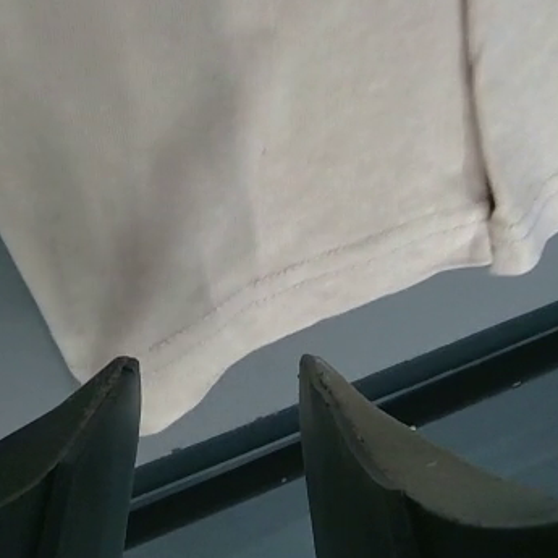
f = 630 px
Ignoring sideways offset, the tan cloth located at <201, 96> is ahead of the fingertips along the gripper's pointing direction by 47 mm.
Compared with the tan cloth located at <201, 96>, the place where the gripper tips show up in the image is lower.
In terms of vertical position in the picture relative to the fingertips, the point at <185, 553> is further down.
